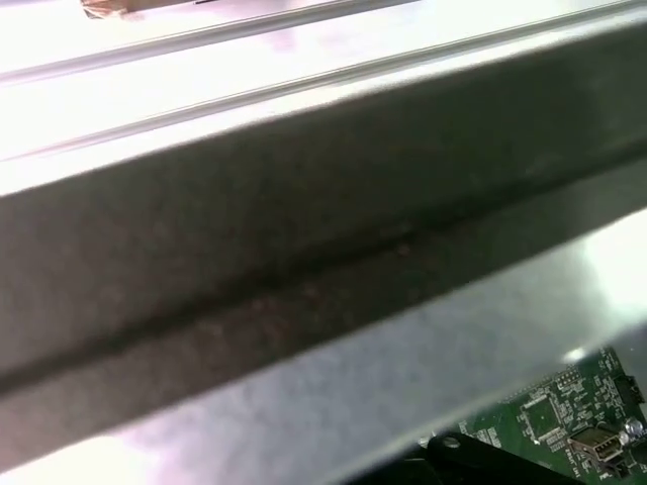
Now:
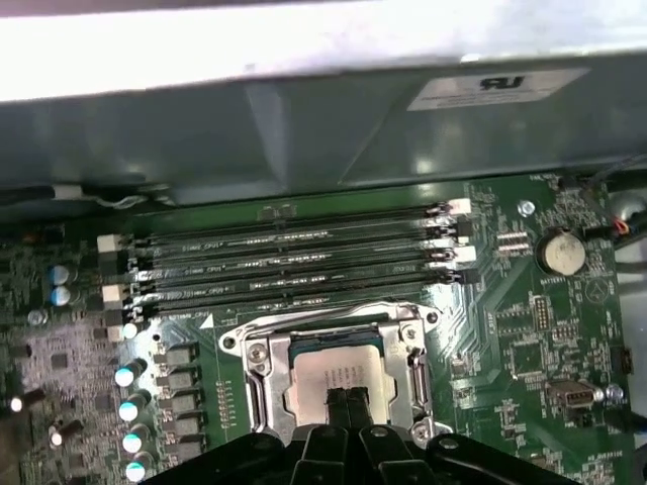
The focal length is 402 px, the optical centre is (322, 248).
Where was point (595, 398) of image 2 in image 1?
[622, 442]
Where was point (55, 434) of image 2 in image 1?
out of view
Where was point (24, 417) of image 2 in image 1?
out of view
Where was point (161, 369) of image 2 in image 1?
out of view
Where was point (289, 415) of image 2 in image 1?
out of view
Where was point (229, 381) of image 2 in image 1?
out of view
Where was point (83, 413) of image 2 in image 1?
out of view
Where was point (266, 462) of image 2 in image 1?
on the gripper
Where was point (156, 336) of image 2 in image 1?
out of view
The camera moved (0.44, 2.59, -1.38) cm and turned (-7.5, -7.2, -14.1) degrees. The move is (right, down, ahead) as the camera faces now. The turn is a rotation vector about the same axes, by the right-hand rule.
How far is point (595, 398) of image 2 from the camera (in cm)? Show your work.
Match in image 1: (622, 442)
Lens distortion: small
With the camera's turn undone = (622, 442) rotated by (7.5, 7.2, 14.1) degrees = (630, 470)
Disparity in y = 470 - 398 = 72 px
Pixels from centre = 470 - 248 = 222 px
Depth = (focal length * move down - pixels from centre * move ahead) / disparity = (402 * 2.59 - 222 * (-1.38)) / 72 = (1041.18 - (-306.36)) / 72 = 1347.54 / 72 = 18.7 cm
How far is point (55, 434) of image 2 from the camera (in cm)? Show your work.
Match in image 1: out of view, so can't triangulate
Depth: about 16.6 cm
